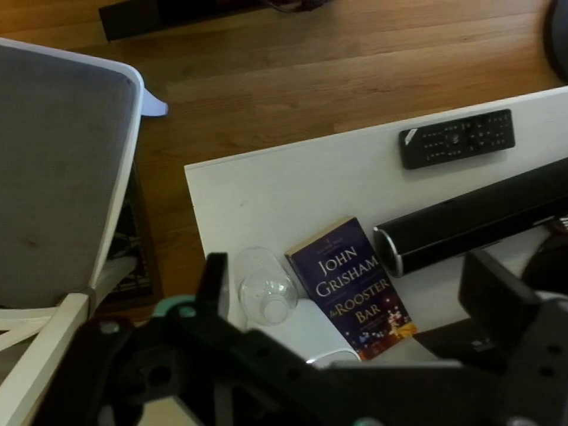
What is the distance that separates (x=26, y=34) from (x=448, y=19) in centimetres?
114.6

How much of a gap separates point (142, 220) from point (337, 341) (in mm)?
894

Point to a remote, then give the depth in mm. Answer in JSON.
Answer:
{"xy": [457, 140], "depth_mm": 608}

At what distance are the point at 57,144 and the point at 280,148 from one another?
0.368 meters

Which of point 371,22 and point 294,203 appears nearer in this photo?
point 294,203

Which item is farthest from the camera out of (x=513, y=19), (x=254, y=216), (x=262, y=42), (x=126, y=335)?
(x=513, y=19)

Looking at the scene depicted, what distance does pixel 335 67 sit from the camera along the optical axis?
1.231 m

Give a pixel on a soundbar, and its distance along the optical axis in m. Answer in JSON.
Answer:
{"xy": [505, 206], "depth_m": 0.581}

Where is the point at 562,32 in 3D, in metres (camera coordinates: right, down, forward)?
(0.801, -0.520, 1.294)

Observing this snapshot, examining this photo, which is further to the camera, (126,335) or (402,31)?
(402,31)

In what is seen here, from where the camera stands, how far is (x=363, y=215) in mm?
626

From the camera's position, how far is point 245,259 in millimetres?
577

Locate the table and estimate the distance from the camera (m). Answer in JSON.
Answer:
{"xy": [292, 189], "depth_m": 0.605}

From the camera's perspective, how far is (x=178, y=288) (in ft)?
4.115

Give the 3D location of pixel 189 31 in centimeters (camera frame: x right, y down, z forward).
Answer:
(-25.6, -48.9, 116.1)

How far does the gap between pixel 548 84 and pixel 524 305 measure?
1.457 meters

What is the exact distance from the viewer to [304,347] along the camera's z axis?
0.458 meters

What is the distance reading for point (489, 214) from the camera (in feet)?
1.888

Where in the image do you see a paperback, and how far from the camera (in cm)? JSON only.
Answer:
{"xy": [351, 289], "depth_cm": 60.0}

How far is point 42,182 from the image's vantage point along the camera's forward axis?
685mm

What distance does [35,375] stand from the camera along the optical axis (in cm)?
53.2
